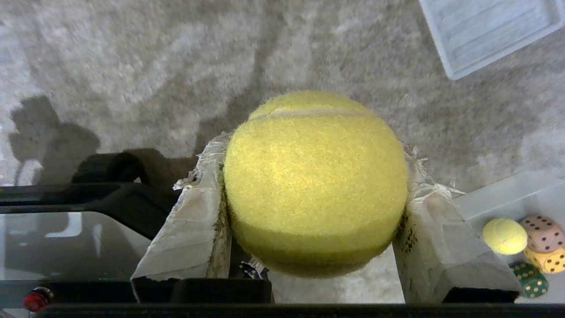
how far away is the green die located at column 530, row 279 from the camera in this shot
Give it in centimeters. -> 53.0
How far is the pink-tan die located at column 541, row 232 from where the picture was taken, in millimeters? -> 496
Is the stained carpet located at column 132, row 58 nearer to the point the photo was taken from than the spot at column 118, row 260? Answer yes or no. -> no
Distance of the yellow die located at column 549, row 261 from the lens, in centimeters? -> 50.9
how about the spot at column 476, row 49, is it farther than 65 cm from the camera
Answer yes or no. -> no
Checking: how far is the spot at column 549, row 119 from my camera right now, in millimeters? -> 483
